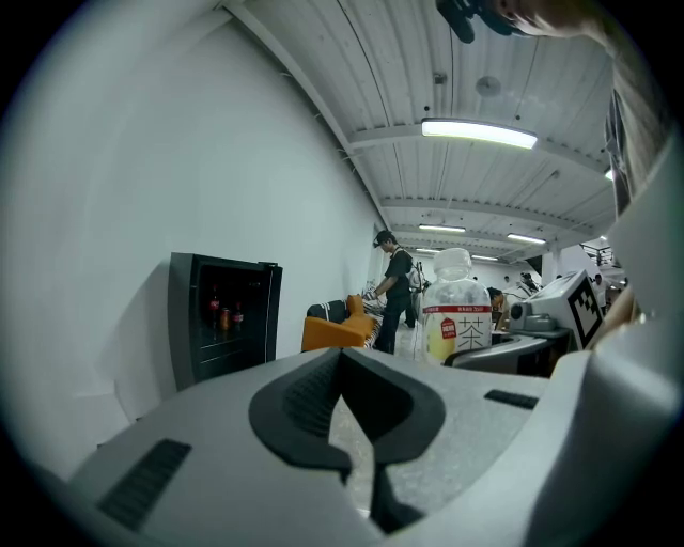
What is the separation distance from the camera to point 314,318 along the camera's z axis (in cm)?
167.0

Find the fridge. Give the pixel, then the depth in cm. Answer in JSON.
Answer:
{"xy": [219, 315], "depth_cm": 73.7}

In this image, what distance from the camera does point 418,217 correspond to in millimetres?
3926

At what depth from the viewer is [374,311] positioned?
2.949 m

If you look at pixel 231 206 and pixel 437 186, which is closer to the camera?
pixel 231 206

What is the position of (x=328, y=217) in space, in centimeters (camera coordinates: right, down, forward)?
(-16.5, -68.1, 192.4)

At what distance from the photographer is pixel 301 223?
4.979 feet

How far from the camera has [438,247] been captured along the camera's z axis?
4735mm

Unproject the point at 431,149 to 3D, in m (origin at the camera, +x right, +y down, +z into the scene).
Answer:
(1.217, -1.691, 1.721)

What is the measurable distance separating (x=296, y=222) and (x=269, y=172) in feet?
1.647

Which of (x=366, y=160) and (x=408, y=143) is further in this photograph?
(x=366, y=160)

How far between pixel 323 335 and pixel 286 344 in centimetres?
37.7

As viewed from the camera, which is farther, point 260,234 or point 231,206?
point 260,234

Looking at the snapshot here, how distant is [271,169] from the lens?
3.550 ft

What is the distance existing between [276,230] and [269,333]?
2.765ft

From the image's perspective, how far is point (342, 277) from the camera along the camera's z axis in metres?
2.462

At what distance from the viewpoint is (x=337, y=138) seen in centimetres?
180.0

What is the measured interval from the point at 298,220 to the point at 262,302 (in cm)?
97.2

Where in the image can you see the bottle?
(456, 315)
